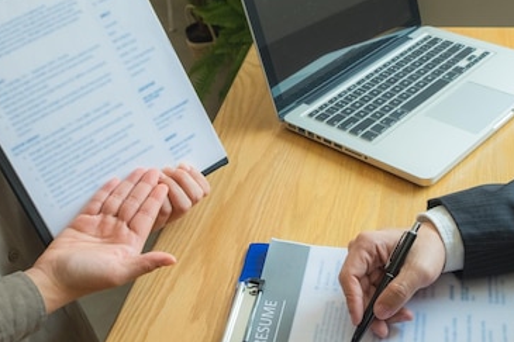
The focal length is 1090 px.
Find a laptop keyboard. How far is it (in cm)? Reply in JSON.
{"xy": [397, 86], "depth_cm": 128.8}
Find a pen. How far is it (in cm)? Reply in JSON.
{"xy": [386, 280], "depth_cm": 99.3}
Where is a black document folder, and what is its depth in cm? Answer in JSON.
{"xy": [61, 61], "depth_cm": 108.1}
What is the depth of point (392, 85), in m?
1.292
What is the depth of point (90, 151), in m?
1.095
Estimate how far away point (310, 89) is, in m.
1.287
